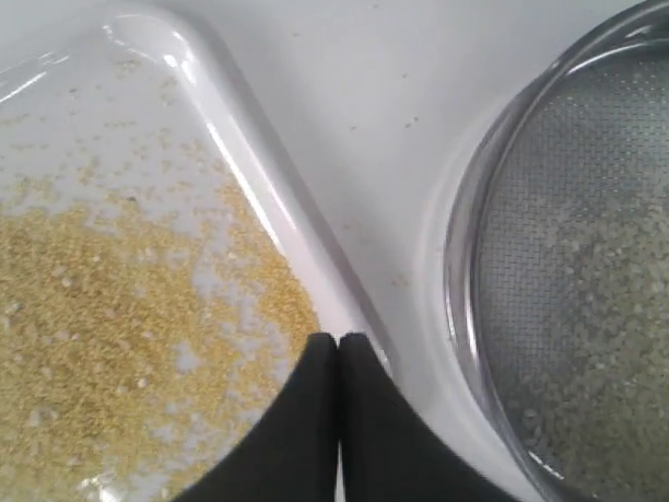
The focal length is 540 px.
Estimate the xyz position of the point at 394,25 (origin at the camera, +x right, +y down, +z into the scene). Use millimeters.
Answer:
(24, -89, 212)

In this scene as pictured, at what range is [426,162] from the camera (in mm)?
214

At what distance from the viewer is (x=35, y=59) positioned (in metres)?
0.201

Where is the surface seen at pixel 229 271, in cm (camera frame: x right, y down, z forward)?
(-4.2, 0.8, 21.2)

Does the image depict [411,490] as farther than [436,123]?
No

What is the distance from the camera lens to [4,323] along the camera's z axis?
203mm

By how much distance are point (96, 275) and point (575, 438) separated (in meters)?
0.199

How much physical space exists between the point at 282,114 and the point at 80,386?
5.10 inches

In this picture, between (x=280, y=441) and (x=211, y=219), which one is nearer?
(x=280, y=441)

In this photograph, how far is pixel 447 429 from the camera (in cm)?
22.2

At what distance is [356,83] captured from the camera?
211 millimetres

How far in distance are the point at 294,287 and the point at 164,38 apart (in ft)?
0.353

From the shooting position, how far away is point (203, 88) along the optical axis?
8.07 inches

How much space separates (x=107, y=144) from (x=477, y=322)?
154mm

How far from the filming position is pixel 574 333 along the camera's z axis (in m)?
0.220

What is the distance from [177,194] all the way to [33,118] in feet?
0.196

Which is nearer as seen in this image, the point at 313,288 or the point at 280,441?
the point at 280,441

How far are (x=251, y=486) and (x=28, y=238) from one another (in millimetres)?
177

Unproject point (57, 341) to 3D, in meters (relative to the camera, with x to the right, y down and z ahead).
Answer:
(-0.104, 0.034, 0.205)

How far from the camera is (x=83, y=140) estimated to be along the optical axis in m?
0.204

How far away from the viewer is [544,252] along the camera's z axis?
219 mm
